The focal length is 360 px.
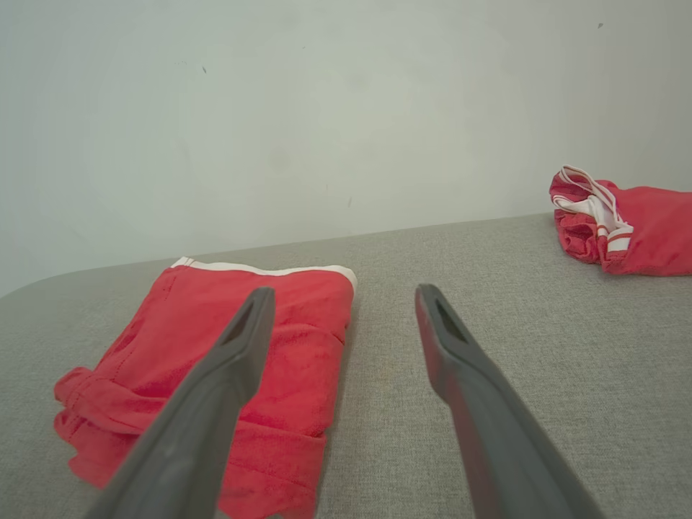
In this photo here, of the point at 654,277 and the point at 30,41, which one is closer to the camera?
the point at 654,277

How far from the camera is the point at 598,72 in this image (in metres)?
0.502

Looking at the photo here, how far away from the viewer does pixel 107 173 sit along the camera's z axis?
26.26 inches

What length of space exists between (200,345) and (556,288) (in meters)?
0.269

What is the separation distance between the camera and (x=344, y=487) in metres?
0.163

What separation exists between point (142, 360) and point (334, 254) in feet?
0.753

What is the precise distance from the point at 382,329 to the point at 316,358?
0.074m

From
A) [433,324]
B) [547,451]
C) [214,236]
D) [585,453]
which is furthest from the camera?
[214,236]

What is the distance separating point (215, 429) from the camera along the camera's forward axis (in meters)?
0.067

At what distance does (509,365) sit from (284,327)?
0.144 meters

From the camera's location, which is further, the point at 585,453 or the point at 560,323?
the point at 560,323

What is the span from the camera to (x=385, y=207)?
625 millimetres

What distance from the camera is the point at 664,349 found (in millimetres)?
205

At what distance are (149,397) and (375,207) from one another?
489 millimetres

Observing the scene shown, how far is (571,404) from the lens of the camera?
7.25 inches

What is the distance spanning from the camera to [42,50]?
595 millimetres

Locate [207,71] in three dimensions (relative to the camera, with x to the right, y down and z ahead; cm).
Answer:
(-21.6, -29.2, 57.7)

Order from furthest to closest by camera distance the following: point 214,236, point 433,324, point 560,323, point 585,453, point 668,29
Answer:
point 214,236, point 668,29, point 560,323, point 585,453, point 433,324

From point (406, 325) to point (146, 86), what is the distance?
0.595 meters

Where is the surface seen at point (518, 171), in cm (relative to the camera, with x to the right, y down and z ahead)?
(27.7, -14.1, 57.2)

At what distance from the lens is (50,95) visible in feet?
2.045

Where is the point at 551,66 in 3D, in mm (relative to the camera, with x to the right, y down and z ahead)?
(292, -274, 509)
